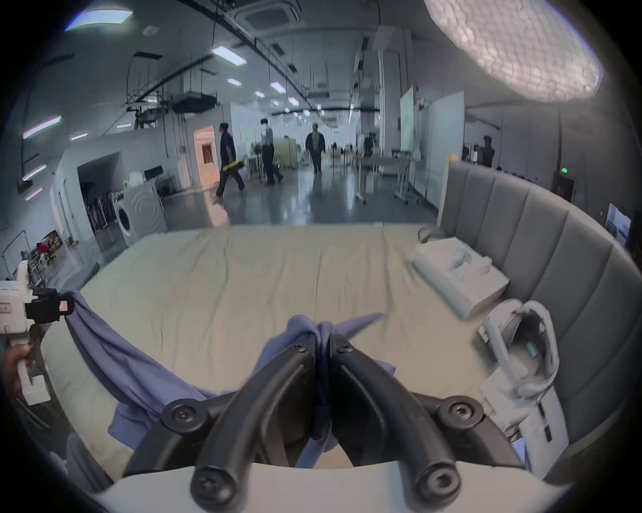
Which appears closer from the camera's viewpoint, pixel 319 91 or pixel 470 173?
pixel 470 173

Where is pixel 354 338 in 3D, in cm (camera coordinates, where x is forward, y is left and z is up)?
(39.4, -7.6, -18.0)

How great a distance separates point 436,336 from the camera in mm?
371

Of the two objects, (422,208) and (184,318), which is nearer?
(184,318)

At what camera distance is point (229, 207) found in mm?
3294

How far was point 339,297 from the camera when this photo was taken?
1.665 feet

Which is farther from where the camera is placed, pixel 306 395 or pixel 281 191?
pixel 281 191

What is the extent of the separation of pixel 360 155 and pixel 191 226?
2808 millimetres

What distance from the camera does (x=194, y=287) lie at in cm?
54.2

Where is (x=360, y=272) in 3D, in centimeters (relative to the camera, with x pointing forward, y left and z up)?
(59.6, -12.5, -4.8)

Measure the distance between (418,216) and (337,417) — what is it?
2804mm

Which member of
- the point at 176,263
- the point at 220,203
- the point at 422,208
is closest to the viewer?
the point at 176,263

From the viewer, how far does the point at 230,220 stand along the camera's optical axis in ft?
8.621

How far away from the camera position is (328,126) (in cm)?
568.6

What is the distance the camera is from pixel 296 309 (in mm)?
475

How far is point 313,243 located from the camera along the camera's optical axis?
0.764 m

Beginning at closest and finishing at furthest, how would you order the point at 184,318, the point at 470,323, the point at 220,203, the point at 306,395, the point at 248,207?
the point at 306,395 < the point at 470,323 < the point at 184,318 < the point at 248,207 < the point at 220,203

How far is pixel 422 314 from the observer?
432mm

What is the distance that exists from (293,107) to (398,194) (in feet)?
17.875

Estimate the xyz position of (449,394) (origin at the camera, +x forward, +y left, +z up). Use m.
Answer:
(0.248, -0.248, -0.267)

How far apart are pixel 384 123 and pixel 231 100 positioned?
18.258ft

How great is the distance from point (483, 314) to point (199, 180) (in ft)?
27.350

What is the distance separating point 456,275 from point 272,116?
7488mm
